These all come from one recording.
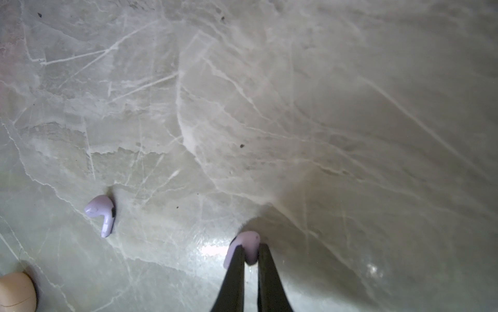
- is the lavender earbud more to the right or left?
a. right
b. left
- b
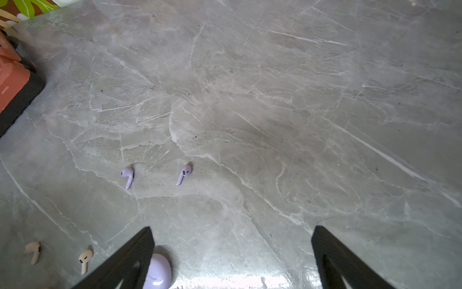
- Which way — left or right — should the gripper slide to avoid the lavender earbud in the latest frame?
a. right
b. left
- a
